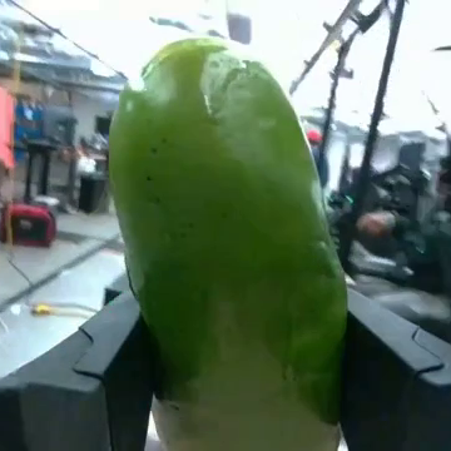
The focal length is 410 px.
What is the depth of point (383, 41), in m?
1.44
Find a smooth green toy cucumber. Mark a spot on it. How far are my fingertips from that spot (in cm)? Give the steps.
Where the fingertips would meet: at (239, 299), depth ≈ 11.0 cm
Smooth green toy cucumber: at (226, 226), depth ≈ 7.1 cm
Ahead = object depth − fingertip depth = 7.1 − 11.0 = -3.9 cm
Right of the fingertips ≈ -0.6 cm
Down from the fingertips ≈ -2.0 cm
Total distance = √(ahead² + right² + down²) = √((-3.9)² + (-0.6)² + (-2.0)²) = 4.4 cm
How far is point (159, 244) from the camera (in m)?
0.07
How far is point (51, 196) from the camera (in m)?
5.17
